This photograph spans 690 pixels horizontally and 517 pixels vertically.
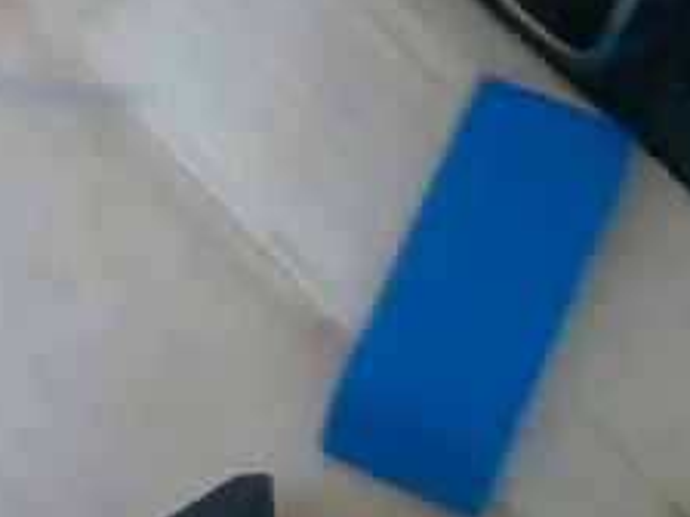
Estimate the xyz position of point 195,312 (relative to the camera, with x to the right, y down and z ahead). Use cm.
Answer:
(-1.7, 0.7, 12.0)

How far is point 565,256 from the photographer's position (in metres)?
0.118

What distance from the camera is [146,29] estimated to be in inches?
5.28

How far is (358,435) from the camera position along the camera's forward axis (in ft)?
0.369

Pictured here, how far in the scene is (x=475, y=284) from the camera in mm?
117

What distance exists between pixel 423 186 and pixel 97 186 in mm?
40

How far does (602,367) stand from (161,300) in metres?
0.053

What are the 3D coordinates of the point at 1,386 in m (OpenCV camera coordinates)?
(-0.040, 0.015, 0.118)

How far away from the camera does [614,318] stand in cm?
11.6

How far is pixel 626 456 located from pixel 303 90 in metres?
0.060

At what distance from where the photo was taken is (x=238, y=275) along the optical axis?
0.398 feet

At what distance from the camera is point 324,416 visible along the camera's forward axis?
114mm

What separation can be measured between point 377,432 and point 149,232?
37 millimetres

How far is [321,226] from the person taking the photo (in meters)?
0.123

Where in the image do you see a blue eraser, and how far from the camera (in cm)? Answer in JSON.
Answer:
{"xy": [478, 293], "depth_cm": 11.7}
